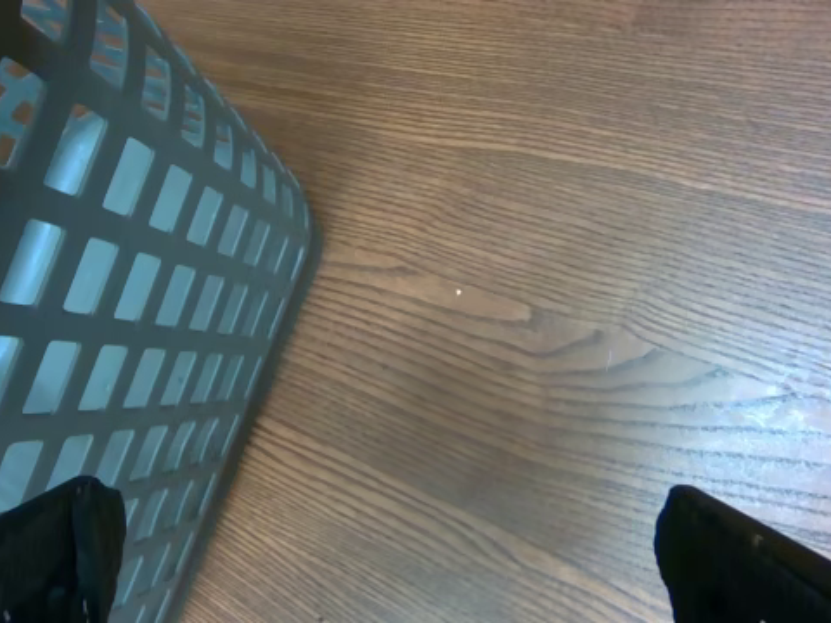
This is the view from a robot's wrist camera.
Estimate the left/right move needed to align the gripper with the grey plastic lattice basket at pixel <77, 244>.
9.8 cm left
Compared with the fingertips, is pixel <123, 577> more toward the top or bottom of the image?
bottom
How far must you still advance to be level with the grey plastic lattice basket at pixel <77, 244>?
about 10.0 cm
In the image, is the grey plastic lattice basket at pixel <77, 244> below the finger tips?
no
